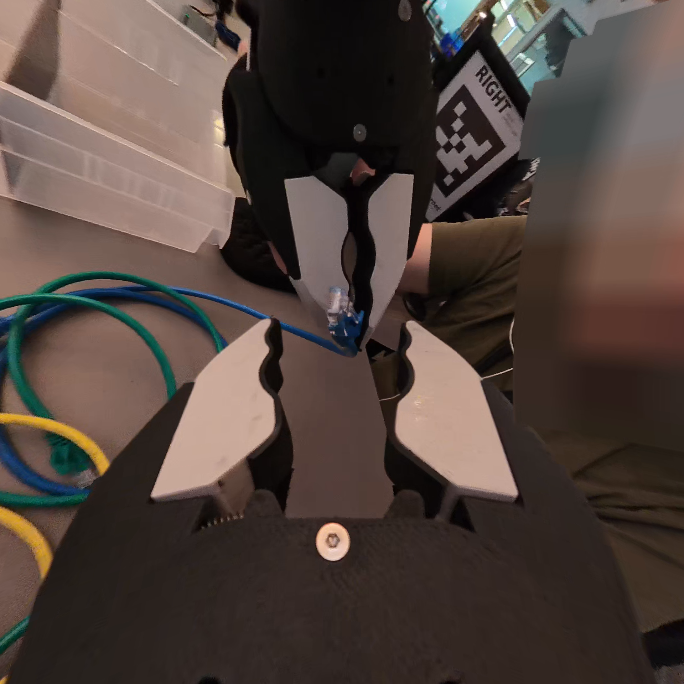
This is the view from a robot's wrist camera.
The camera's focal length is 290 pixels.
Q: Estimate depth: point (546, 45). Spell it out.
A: Four thousand forty-five millimetres
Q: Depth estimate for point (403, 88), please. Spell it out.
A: One hundred fifteen millimetres
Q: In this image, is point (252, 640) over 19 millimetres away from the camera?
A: Yes
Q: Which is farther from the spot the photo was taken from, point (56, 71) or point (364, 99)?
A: Point (56, 71)
